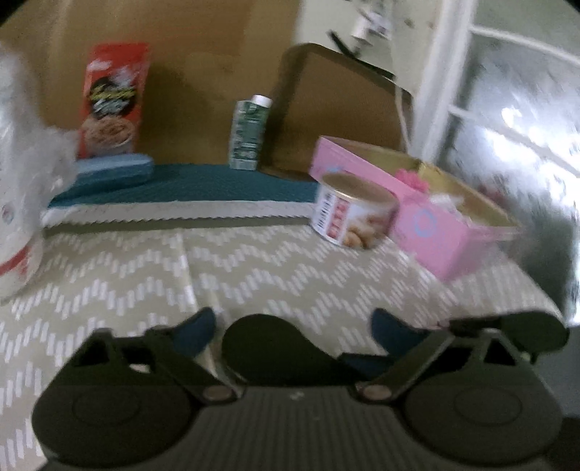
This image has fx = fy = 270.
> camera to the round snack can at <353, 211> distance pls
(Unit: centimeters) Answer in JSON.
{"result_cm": 24.6}
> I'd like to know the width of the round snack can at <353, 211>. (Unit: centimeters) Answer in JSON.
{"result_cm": 7.8}
